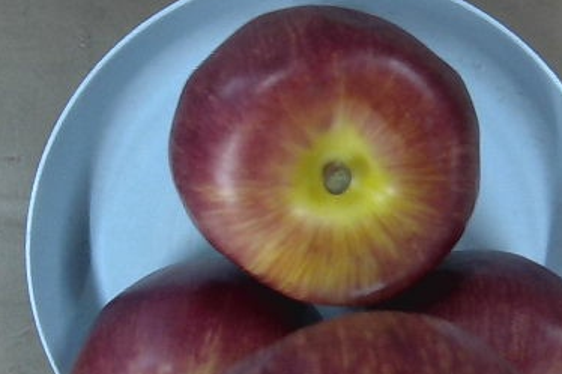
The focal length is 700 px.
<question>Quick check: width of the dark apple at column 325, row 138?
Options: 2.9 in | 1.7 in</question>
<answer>2.9 in</answer>
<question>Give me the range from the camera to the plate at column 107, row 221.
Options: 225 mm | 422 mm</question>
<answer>225 mm</answer>
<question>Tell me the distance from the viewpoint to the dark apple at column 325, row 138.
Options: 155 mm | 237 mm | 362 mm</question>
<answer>155 mm</answer>
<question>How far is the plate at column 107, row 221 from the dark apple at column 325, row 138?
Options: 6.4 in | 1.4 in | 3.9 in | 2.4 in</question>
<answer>3.9 in</answer>
